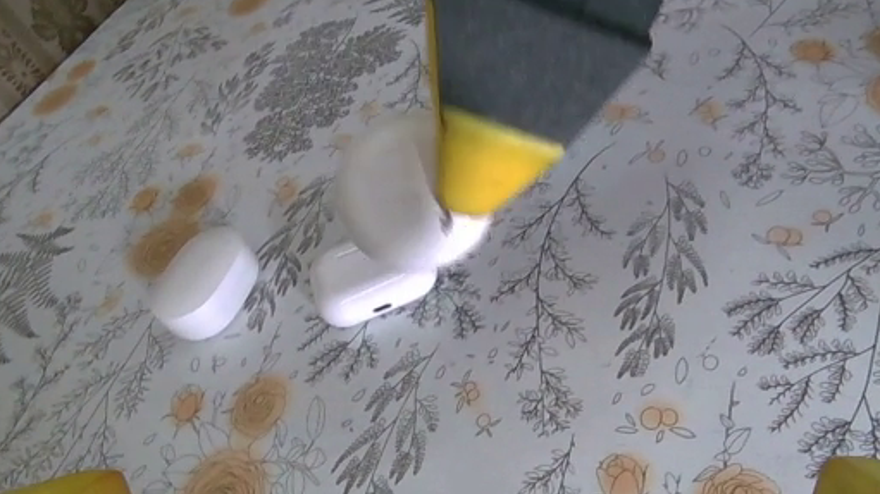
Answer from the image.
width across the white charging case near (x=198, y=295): 2.1 inches
